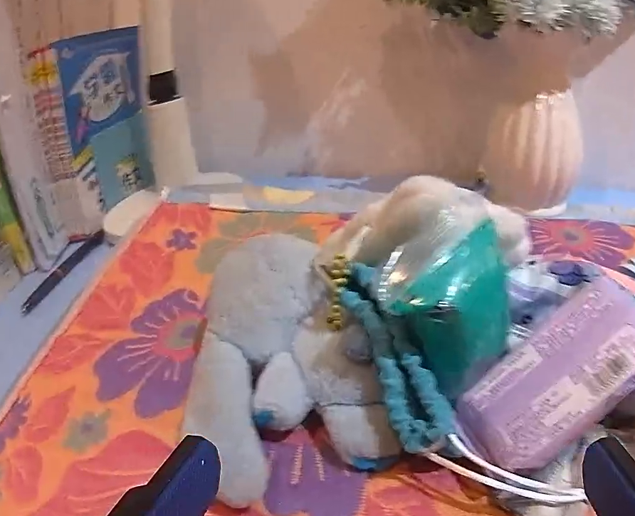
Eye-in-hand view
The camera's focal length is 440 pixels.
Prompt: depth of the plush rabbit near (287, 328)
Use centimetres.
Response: 18.6cm.

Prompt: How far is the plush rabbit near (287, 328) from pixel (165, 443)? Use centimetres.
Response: 7.9cm.

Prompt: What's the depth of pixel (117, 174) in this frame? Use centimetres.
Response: 46.0cm.

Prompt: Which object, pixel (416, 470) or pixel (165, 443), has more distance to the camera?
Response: Pixel (165, 443).

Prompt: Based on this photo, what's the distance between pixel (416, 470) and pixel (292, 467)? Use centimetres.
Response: 5.0cm.

